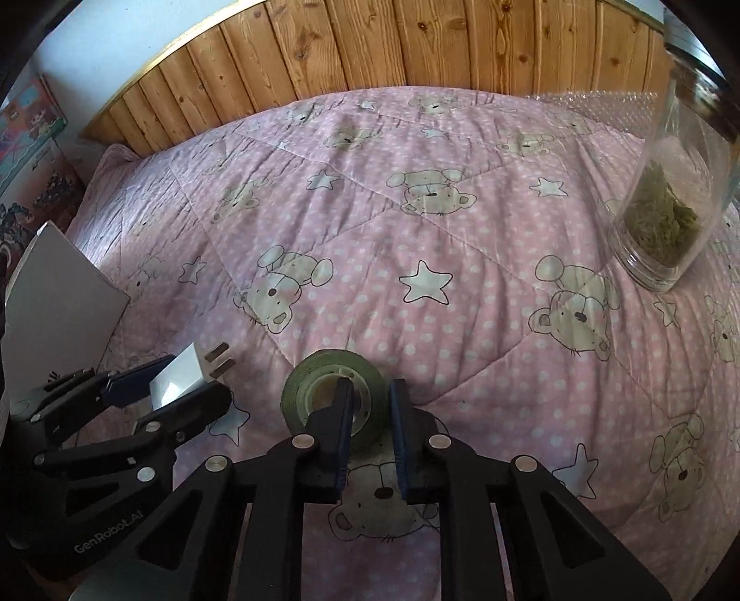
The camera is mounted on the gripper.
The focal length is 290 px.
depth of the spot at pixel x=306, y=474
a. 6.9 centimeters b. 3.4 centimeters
a
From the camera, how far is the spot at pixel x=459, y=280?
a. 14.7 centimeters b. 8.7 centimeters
a
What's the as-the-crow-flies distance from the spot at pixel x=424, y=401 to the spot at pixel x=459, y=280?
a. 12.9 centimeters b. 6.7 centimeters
b
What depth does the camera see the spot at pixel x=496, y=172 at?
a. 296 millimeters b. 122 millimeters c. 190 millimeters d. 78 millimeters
c
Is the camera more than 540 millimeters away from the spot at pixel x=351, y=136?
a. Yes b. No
b
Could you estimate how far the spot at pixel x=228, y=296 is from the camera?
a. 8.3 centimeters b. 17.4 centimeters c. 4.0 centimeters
b
